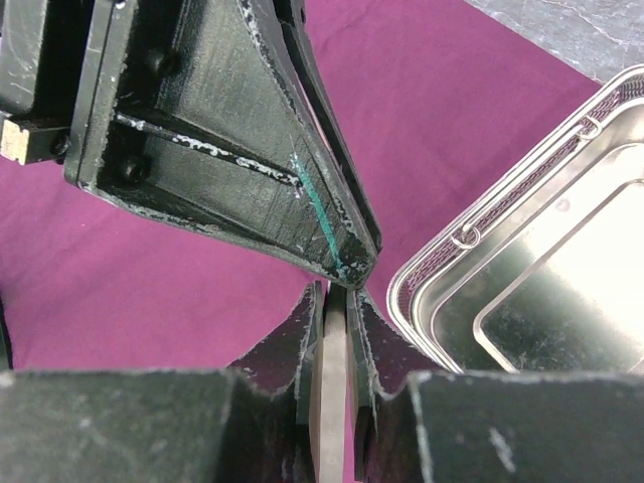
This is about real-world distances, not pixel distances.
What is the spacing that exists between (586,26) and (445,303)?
0.294 m

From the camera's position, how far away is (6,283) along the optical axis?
0.512m

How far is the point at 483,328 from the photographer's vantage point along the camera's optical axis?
309 mm

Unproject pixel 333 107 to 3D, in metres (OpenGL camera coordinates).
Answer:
(0.013, 0.139, -0.451)

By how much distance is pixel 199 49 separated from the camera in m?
0.114

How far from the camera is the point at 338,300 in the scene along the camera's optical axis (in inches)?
5.12

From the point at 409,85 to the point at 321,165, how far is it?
0.348 m

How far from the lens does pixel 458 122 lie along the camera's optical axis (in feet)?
1.286

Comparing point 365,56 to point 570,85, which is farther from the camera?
point 365,56

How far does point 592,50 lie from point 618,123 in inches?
4.45

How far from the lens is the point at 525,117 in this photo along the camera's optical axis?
0.371 meters

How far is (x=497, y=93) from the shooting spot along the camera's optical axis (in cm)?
39.0

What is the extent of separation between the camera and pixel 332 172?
0.121 m

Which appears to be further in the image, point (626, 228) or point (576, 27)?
point (576, 27)

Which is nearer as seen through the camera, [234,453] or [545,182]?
[234,453]

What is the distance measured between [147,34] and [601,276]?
0.313m

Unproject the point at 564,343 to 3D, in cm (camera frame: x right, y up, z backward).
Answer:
(16.5, -7.0, -28.7)

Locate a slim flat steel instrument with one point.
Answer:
(329, 382)
